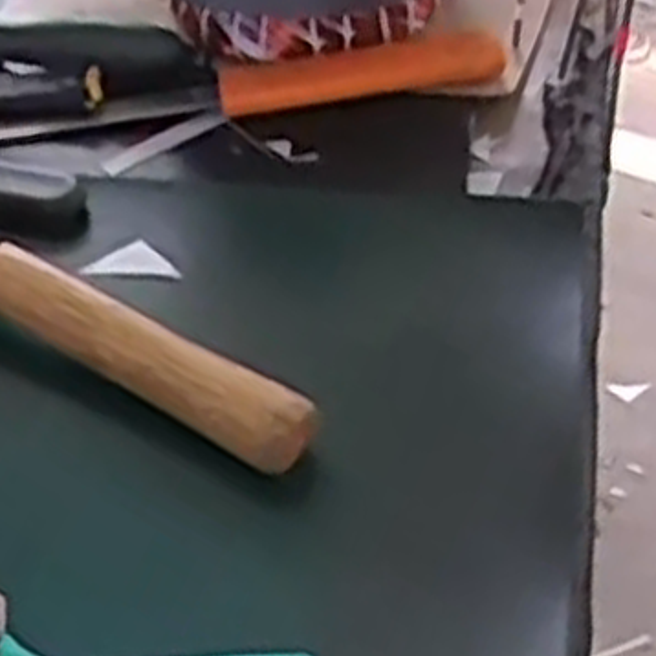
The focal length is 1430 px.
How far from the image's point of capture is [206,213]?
54.1 centimetres

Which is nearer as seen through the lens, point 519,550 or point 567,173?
point 519,550

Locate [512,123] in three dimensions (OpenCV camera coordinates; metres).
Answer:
(0.075, -0.084, 0.586)

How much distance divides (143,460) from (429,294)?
0.381 feet

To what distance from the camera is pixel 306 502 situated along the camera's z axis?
0.450m

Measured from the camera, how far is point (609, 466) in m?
1.490

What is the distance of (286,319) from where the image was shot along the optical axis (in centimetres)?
49.7

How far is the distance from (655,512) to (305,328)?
1.020 m

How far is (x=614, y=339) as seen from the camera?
1.615 m

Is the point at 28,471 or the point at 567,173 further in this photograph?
the point at 567,173

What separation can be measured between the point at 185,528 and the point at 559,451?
12.0 cm

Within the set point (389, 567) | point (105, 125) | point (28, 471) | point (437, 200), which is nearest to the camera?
point (389, 567)

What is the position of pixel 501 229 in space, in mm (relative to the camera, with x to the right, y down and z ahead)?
(62, -35, 515)

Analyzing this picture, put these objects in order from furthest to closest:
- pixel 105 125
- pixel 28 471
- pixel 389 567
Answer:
1. pixel 105 125
2. pixel 28 471
3. pixel 389 567

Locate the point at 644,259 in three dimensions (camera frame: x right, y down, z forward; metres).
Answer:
(0.383, -0.084, 1.751)

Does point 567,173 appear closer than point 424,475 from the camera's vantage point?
No

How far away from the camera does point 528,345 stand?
0.482 meters

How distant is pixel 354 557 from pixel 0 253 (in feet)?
0.535

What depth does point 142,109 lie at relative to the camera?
597 mm

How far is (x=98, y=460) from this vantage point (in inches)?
18.63

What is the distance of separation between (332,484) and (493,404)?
61 millimetres

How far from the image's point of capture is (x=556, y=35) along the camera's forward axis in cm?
62.4

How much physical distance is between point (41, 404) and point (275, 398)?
0.324ft
